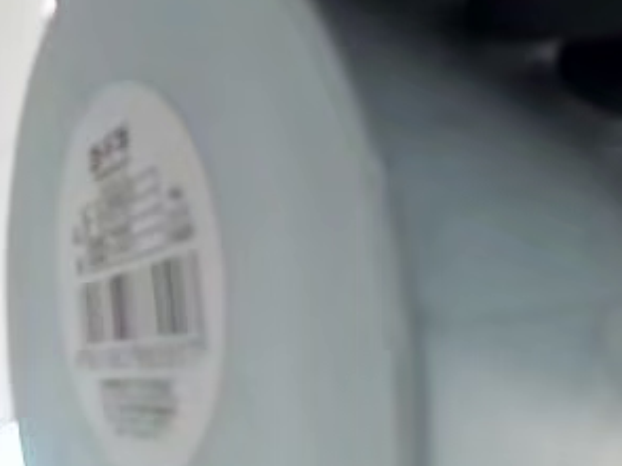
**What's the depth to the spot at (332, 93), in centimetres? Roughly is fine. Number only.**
5

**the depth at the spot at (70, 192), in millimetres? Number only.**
85

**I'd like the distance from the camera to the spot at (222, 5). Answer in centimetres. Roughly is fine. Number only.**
6

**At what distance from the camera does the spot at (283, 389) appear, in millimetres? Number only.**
58

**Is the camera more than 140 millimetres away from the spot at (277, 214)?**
no

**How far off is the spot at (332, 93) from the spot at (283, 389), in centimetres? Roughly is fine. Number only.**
3

